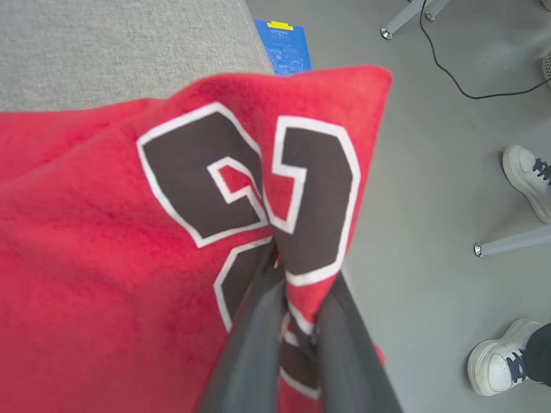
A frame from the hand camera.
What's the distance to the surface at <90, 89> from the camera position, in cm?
16.5 centimeters
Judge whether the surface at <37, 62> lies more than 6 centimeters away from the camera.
yes
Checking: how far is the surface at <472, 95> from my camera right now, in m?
0.913 meters
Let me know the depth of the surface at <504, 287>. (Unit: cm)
79.2 centimeters
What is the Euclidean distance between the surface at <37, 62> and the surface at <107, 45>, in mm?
39 millimeters
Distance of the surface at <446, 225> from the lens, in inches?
30.8 inches
